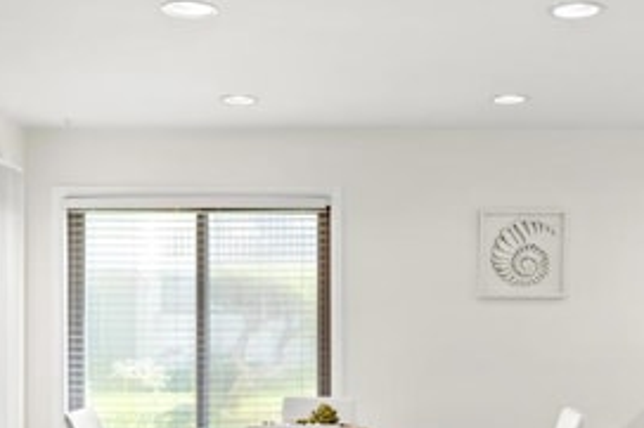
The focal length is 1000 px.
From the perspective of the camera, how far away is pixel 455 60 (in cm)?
419

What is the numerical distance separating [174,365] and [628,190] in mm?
2766

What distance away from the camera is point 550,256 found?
5624 millimetres

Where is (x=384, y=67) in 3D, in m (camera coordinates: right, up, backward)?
(0.27, 0.62, -4.33)

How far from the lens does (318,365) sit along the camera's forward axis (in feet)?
18.6

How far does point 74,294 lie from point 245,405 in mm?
1162

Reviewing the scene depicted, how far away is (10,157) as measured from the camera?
18.2 ft

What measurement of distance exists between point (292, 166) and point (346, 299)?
81 centimetres

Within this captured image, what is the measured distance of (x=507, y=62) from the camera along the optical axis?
4219 millimetres

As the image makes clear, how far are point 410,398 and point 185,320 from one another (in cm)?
135

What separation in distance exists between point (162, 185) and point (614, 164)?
2.56 meters

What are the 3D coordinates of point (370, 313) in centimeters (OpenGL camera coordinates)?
(28, -57, -565)

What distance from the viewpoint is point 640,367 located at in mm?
5549

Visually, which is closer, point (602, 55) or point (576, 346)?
point (602, 55)

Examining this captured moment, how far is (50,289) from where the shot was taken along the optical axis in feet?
18.8

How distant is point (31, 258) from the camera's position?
575cm

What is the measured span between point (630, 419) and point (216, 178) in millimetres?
2714

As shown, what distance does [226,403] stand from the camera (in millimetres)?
5658

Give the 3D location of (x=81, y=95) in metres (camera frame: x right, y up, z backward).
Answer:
(-1.15, 0.56, -4.94)

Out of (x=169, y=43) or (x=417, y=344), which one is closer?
(x=169, y=43)
